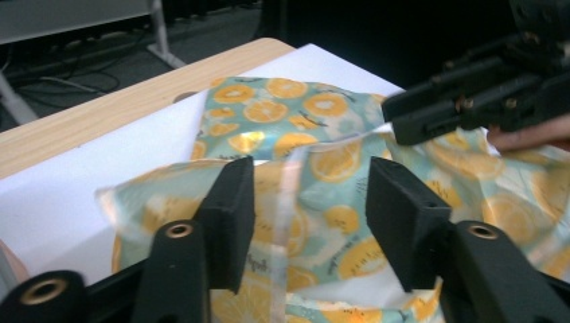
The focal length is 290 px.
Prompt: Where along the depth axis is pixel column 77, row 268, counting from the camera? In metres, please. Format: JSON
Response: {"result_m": 0.218}

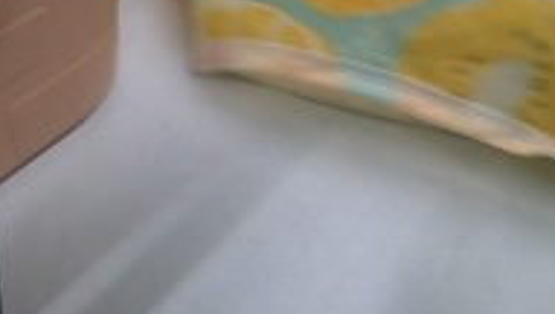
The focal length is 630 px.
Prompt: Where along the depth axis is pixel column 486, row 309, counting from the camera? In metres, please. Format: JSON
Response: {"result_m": 0.148}

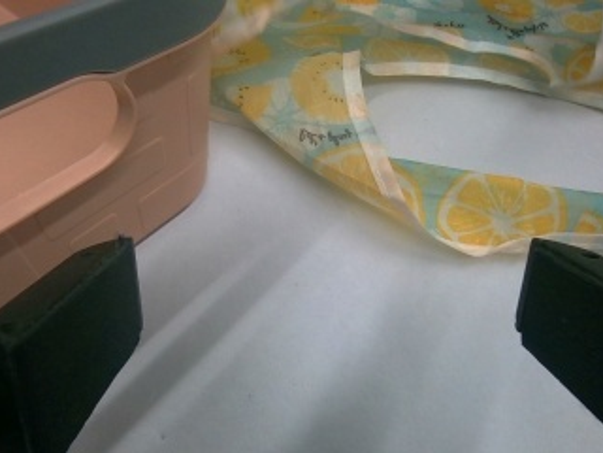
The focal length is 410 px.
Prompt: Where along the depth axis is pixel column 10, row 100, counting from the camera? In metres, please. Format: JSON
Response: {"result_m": 0.074}

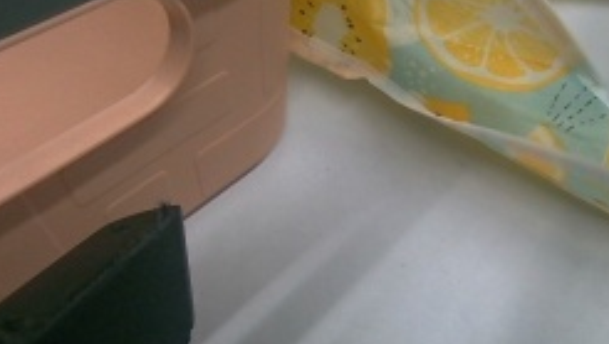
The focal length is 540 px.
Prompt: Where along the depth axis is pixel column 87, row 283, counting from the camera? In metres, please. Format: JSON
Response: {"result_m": 0.070}

